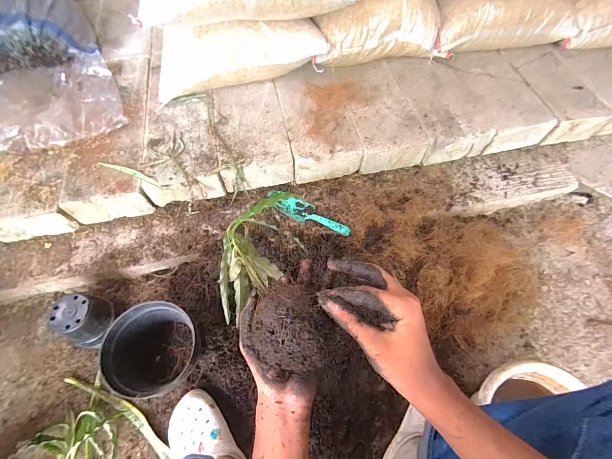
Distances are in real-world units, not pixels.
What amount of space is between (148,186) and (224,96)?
0.387m

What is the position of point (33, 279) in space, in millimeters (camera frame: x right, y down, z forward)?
(-703, 129, 739)

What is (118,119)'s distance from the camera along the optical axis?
2.803 feet

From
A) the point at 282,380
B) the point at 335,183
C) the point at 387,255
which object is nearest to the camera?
the point at 282,380

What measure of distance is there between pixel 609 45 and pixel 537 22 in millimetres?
313

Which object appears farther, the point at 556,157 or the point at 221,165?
the point at 556,157

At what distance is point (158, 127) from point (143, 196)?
0.759 feet

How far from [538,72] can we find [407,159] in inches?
22.08

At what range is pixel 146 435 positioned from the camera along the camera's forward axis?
0.629 meters

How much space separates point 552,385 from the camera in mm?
575

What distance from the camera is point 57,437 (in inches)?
23.75

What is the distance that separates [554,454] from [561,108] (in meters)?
0.947

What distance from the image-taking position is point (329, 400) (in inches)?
26.08

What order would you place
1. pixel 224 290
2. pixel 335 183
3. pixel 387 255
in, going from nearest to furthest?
pixel 224 290 → pixel 387 255 → pixel 335 183

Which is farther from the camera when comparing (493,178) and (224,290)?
(493,178)

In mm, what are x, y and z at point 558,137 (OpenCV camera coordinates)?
(783, -286, 888)

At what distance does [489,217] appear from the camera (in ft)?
2.894

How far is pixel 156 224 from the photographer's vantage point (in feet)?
2.672

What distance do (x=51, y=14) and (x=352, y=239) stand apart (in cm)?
122.7

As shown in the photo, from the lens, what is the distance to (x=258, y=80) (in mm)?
918

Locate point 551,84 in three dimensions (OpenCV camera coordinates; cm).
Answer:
(78.1, -46.4, 91.4)

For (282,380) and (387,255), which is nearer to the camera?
(282,380)

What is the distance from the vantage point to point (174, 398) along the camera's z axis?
66.7 centimetres
